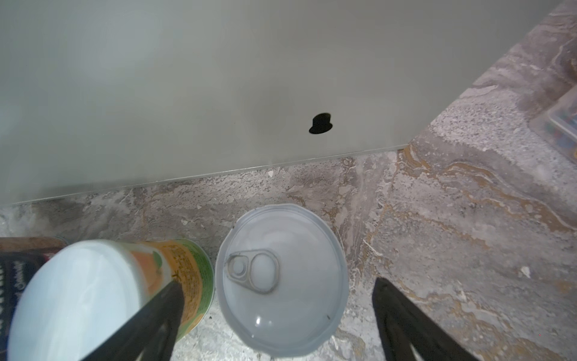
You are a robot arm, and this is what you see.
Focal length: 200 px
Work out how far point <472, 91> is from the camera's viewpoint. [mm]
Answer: About 176mm from the camera.
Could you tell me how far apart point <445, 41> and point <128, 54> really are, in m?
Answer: Looks like 0.111m.
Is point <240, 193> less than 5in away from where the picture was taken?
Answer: no
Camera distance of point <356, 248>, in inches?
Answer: Roughly 6.4in.
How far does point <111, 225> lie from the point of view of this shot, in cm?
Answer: 20.9cm from the camera.
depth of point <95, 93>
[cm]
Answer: It's about 8.1cm away.
